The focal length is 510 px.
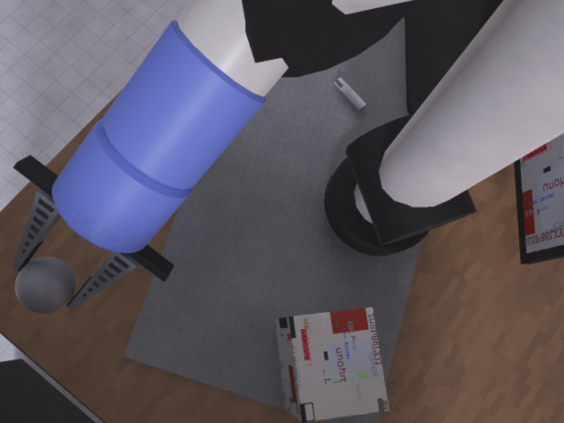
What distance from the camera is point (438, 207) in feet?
1.439

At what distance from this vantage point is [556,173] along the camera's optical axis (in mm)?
468

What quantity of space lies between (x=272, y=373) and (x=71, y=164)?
30.5 cm

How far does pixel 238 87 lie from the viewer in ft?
0.940

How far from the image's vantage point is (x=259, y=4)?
253 mm

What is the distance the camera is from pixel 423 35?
627mm

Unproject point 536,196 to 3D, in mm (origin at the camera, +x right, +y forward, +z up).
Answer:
(237, 492, 14)

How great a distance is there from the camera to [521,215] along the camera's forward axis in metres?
0.514

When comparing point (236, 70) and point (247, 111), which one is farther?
point (247, 111)

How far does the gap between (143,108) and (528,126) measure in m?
0.202

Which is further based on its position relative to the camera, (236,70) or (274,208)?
(274,208)

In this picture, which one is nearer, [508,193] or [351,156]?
[351,156]

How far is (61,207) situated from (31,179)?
39mm

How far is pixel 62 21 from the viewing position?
1.214 metres

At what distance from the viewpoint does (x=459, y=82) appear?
276mm

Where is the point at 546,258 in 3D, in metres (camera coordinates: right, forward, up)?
(0.237, 0.474, -0.043)

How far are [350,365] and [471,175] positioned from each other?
7.91 inches
